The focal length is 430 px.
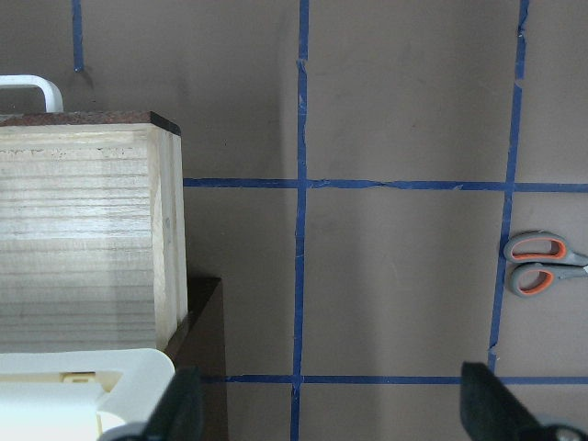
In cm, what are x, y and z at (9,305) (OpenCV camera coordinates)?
(-25.4, 7.5, 37.7)

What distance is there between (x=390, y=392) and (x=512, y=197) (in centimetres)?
27.7

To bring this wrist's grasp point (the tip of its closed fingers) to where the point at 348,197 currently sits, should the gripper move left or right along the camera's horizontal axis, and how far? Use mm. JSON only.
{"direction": "right", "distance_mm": 49}

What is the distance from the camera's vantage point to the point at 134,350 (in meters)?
0.291

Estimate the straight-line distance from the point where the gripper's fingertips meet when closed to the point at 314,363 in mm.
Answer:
381

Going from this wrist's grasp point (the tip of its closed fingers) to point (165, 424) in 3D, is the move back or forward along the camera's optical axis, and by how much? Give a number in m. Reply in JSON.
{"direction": "back", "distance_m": 0.050}

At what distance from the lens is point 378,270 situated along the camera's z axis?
0.505m

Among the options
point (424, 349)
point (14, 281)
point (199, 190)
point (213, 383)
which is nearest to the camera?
point (14, 281)

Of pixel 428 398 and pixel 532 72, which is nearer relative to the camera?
pixel 532 72

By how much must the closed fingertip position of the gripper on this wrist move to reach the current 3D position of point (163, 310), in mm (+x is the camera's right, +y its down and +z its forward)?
(-113, 12, 167)

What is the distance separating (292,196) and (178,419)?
0.381 meters

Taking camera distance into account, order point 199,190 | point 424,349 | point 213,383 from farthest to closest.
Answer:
point 424,349 → point 199,190 → point 213,383

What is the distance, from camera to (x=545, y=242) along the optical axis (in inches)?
19.78

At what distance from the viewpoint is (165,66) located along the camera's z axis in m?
0.465

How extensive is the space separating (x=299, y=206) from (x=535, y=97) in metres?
0.290

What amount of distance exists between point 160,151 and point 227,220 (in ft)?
0.593

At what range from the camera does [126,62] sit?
0.464m

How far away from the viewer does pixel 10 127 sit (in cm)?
30.1

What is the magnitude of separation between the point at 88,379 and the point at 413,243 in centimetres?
36.5

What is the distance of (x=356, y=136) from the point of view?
0.480m

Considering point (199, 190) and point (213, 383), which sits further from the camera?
point (199, 190)

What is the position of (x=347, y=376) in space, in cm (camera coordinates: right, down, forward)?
(6.4, 19.1, 52.5)

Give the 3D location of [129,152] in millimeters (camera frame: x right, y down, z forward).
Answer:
(-141, -57, 362)

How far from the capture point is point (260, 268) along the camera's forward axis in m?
0.503

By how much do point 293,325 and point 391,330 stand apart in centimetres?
11.9

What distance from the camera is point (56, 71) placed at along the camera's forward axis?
46.4 centimetres
